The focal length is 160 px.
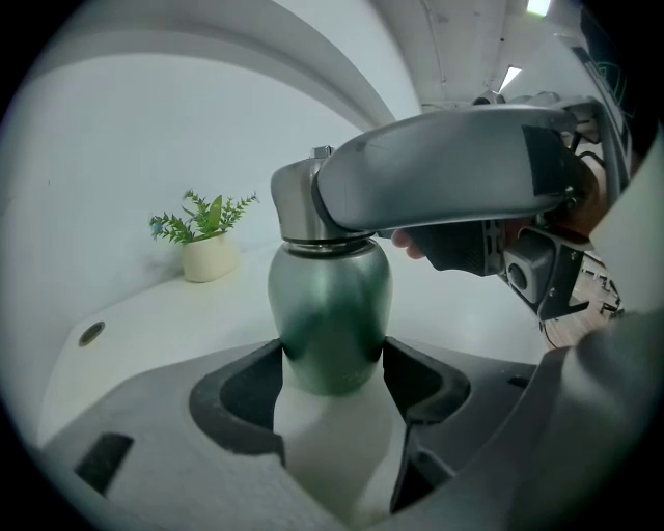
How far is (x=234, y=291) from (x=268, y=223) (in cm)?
30.3

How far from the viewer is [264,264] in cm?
32.2

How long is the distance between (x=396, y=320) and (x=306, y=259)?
14.8 cm

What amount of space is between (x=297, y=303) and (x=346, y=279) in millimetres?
23

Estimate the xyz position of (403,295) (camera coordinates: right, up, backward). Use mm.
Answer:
(102, -43, -207)

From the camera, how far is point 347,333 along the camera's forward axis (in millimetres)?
65

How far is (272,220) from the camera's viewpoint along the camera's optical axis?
47.8 cm

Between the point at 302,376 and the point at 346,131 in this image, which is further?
the point at 346,131

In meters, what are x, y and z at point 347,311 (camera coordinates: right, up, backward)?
(0.007, -0.019, -0.061)

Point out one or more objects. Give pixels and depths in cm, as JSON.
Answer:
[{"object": "green travel cup", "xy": [330, 302], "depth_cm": 5.9}]

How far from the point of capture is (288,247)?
0.066 m

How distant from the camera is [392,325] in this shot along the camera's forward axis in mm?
157

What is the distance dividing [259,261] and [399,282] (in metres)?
0.293

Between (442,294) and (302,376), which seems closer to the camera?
(302,376)

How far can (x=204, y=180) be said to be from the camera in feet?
0.946

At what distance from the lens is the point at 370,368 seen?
0.279ft

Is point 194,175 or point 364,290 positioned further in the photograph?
point 194,175

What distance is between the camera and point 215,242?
0.254 m
